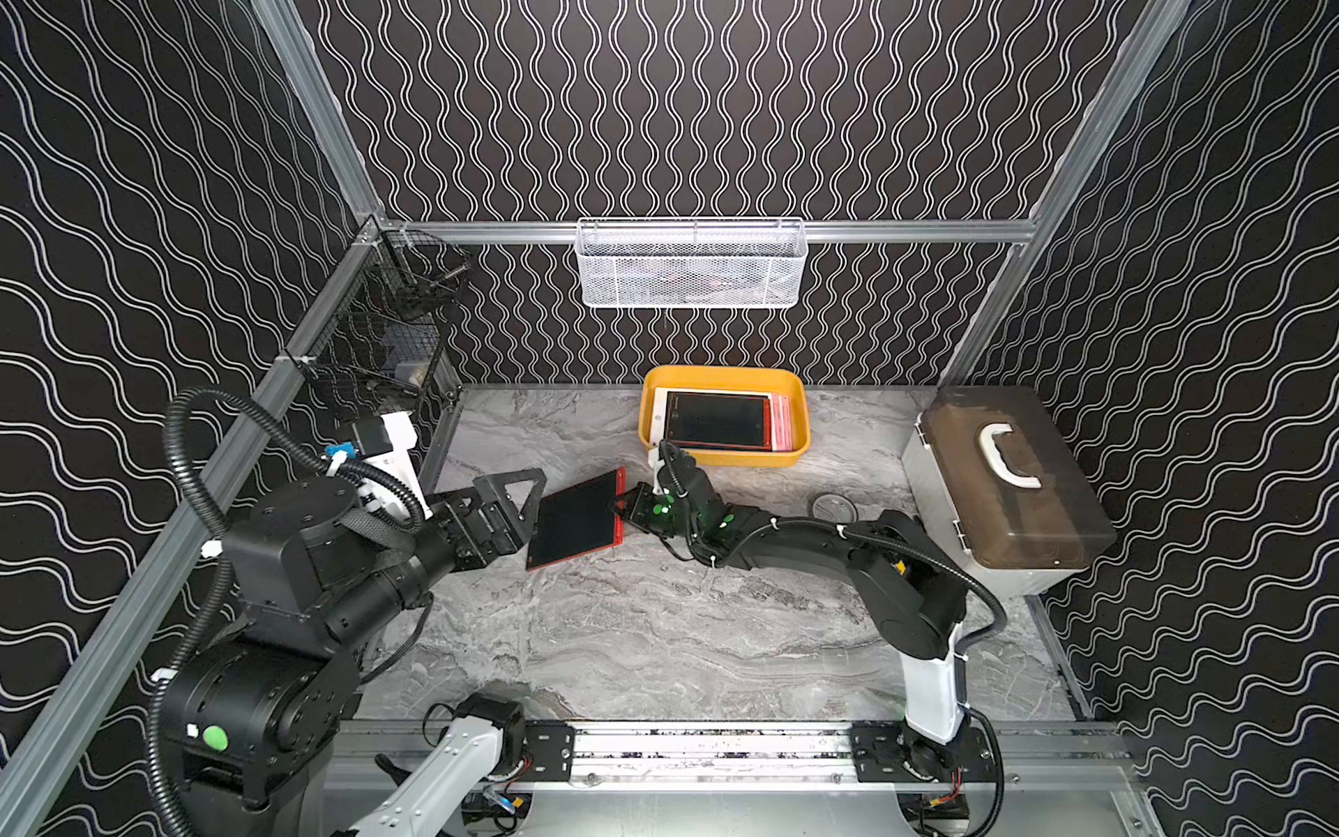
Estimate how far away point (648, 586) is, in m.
0.927
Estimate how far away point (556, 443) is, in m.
1.130
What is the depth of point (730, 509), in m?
0.736
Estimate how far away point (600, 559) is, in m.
0.956
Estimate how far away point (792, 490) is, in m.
1.053
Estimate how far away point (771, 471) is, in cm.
108.1
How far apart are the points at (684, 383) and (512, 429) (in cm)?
40.2
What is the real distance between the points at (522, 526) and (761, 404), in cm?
80.0
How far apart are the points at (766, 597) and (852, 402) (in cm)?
52.7
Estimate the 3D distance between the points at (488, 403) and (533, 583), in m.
0.481
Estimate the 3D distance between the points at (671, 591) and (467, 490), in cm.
48.7
